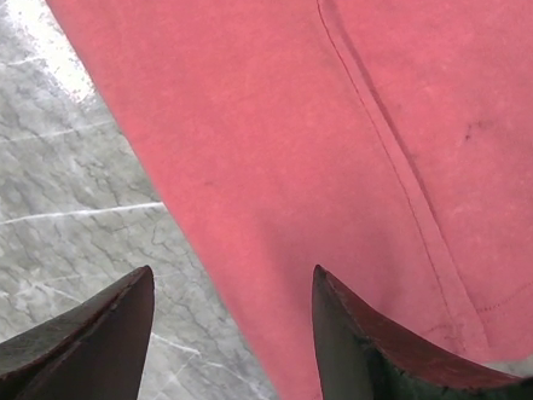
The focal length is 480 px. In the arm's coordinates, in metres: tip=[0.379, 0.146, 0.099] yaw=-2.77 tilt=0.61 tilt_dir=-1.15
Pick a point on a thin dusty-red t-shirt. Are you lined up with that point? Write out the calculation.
Thin dusty-red t-shirt: at (389, 109)
Where the gripper would land, going straight down: (245, 213)
Gap right in the picture ~ 0.065 m
Gap up in the picture ~ 0.049 m
Picture right, in the arm's axes = (cos(yaw), sin(yaw)) = (cos(-2.77), sin(-2.77)) = (-0.932, -0.363)
Picture up, in the arm's axes = (-sin(yaw), cos(yaw)) = (0.363, -0.932)
Move = gap right * picture right + gap up * picture up = 0.065 * (-0.932, -0.363) + 0.049 * (0.363, -0.932) = (-0.043, -0.069) m
New position = tip + move = (0.379, 0.146) + (-0.043, -0.069) = (0.336, 0.077) m
Length of the move = sqrt((-0.043)**2 + (-0.069)**2) = 0.081 m
Lined up (within 0.02 m)? 0.081 >= 0.02, so no
